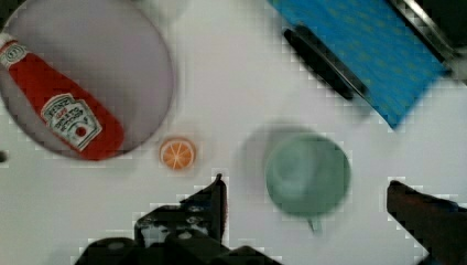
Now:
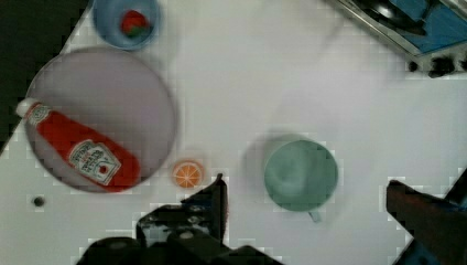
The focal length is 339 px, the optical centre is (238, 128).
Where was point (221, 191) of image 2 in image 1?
on the gripper
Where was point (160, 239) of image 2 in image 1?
on the gripper
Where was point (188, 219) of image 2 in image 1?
on the gripper
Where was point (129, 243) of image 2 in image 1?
on the gripper
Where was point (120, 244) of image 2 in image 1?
on the gripper
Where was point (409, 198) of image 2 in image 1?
on the gripper
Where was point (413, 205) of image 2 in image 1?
on the gripper
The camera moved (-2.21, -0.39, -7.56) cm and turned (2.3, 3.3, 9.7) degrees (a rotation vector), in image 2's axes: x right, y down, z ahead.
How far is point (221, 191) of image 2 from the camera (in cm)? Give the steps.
Match in image 1: it moves with the camera, so can't triangulate
Depth ≈ 14.4 cm
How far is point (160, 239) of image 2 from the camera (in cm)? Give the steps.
Match in image 1: it moves with the camera, so can't triangulate
Depth ≈ 10.3 cm
